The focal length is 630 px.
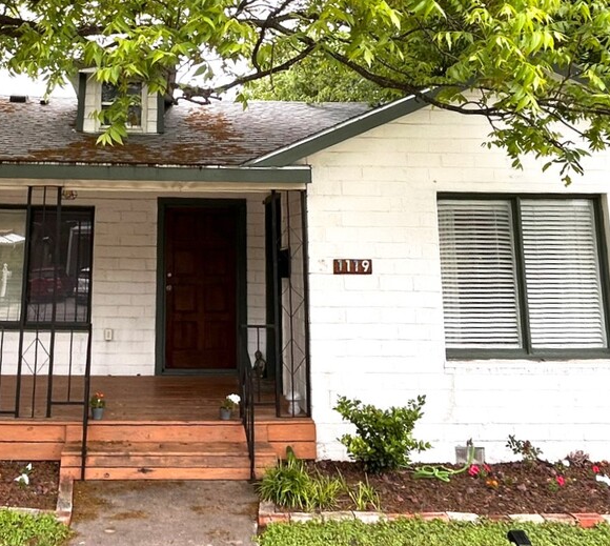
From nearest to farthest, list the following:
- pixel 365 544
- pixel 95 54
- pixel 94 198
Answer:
pixel 95 54 → pixel 365 544 → pixel 94 198

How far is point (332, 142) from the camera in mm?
6125

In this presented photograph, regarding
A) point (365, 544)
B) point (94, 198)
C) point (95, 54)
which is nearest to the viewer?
point (95, 54)

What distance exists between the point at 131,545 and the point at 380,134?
421cm

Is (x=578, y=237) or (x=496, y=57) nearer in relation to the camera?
(x=496, y=57)

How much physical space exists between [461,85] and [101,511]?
452 centimetres

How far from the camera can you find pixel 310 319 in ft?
20.5

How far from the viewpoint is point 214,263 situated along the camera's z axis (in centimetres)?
846

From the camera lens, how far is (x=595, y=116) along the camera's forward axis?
16.7ft

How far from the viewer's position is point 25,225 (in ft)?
25.9

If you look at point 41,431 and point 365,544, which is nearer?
point 365,544

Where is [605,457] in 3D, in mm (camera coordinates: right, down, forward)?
(2783, 1662, 6749)

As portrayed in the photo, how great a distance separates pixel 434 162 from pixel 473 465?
2869 mm

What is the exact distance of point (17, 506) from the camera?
5.04 m

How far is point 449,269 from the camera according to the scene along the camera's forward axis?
22.0 feet

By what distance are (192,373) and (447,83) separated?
4881 millimetres

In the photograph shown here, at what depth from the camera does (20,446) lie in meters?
5.86

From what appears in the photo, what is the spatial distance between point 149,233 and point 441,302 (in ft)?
12.7

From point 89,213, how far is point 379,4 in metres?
5.67

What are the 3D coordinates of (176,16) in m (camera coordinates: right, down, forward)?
(-0.96, -1.93, 4.42)

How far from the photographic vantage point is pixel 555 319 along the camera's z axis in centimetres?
685

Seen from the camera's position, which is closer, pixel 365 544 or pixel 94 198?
pixel 365 544

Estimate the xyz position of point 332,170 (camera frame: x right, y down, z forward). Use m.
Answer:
(0.26, -1.04, 6.29)
